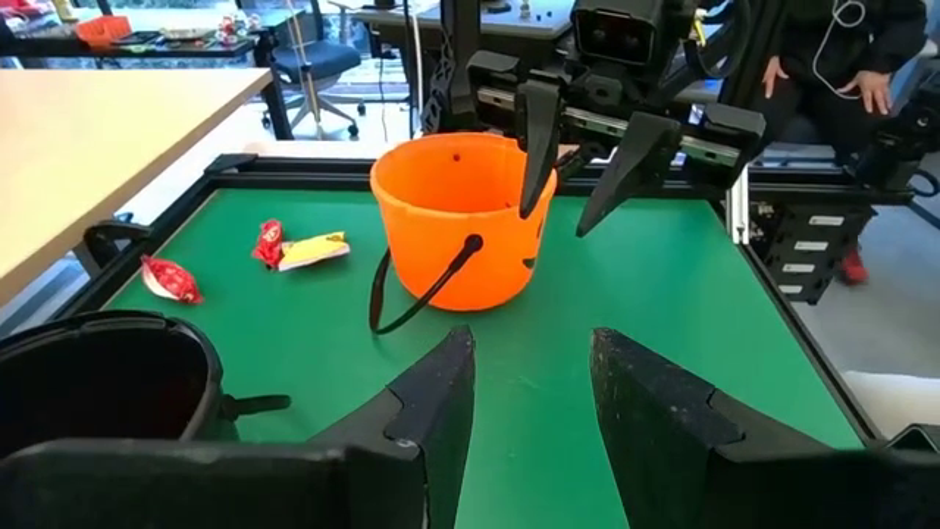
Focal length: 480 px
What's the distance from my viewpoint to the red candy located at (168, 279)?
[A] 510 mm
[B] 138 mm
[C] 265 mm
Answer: A
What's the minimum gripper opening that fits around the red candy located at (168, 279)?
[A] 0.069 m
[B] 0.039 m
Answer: B
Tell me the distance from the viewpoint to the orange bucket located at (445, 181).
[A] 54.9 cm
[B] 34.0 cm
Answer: A
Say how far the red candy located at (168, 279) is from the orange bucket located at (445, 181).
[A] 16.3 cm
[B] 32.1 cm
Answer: B
